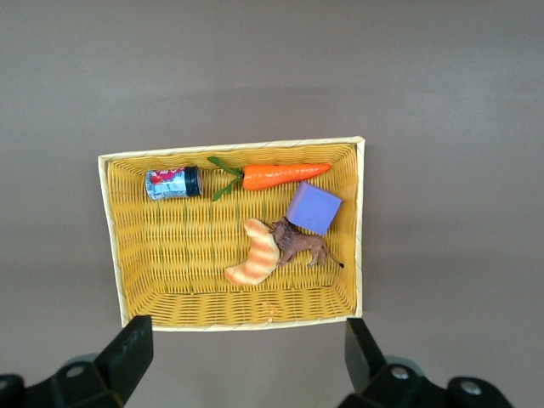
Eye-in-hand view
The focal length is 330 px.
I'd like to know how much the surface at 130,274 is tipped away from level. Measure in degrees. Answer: 73 degrees.
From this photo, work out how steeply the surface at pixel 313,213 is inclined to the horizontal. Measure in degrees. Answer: 0 degrees.
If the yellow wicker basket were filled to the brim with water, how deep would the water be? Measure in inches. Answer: 2.6 inches.
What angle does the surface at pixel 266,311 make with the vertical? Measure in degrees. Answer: 22 degrees.
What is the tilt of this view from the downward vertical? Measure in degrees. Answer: 9 degrees.
